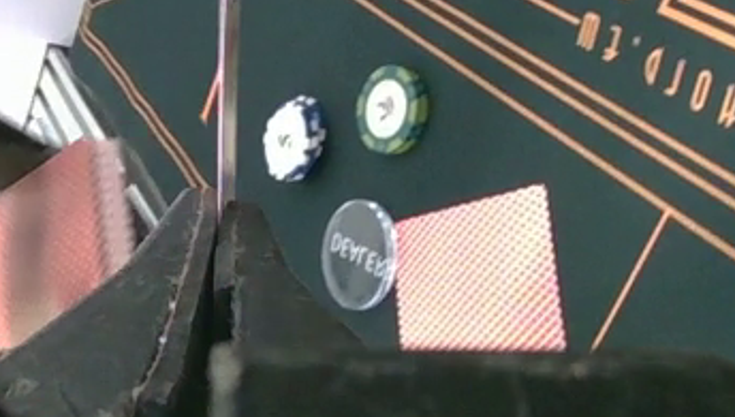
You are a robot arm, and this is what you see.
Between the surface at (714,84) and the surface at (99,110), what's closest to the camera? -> The surface at (714,84), it seems.
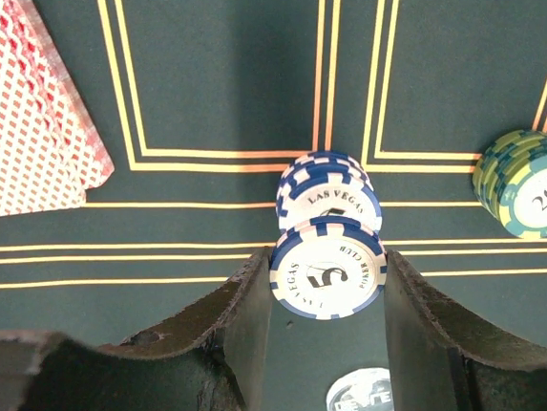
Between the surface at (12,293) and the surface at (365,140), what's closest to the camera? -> The surface at (365,140), it seems.
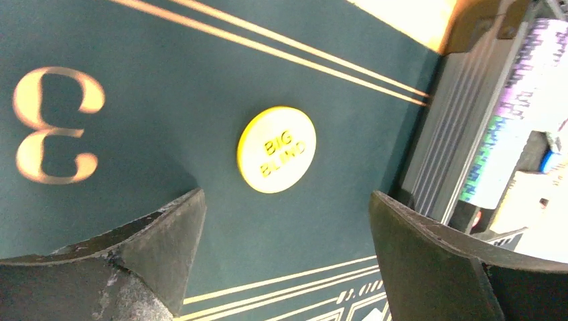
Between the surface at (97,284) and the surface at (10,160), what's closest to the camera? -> The surface at (97,284), it seems.
